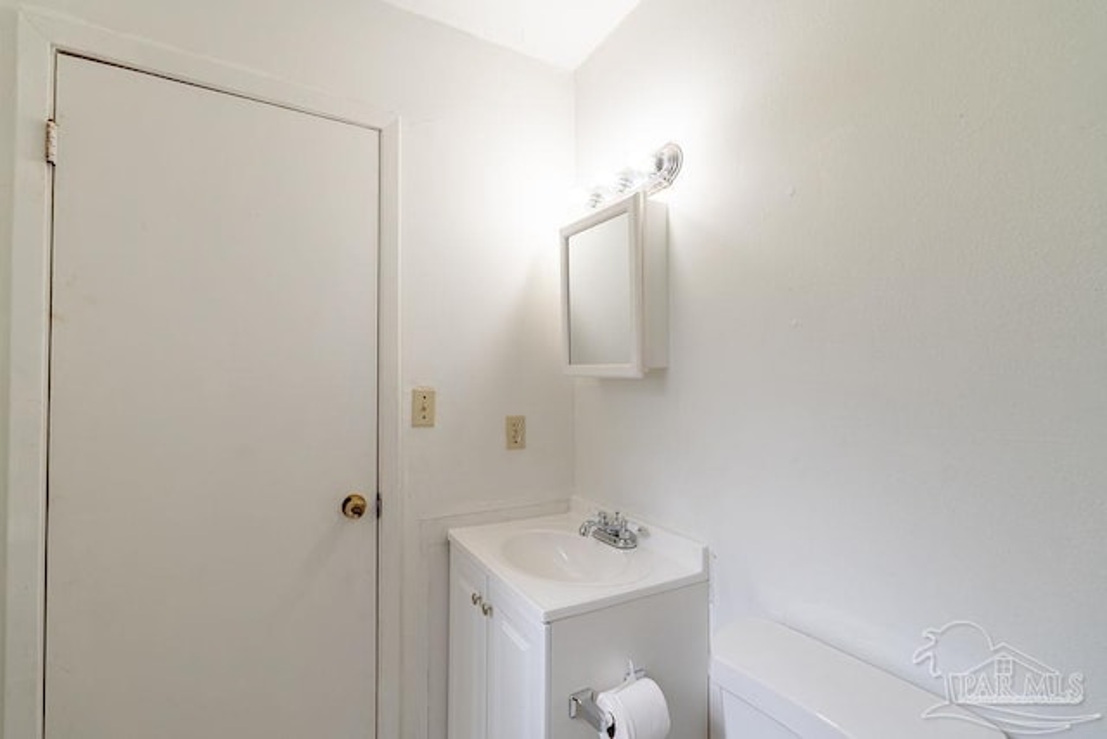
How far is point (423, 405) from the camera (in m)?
1.501
